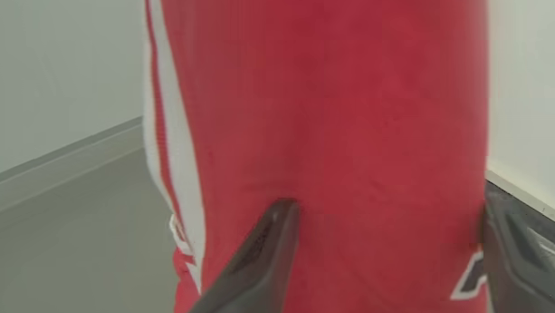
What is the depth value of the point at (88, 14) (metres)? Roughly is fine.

0.61 metres

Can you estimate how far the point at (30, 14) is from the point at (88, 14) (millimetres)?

59 millimetres

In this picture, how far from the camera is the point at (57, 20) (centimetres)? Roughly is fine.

61 centimetres

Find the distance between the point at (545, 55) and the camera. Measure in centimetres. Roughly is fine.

38 centimetres

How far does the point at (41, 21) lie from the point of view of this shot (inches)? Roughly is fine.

24 inches

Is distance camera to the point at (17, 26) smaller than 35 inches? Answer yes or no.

yes

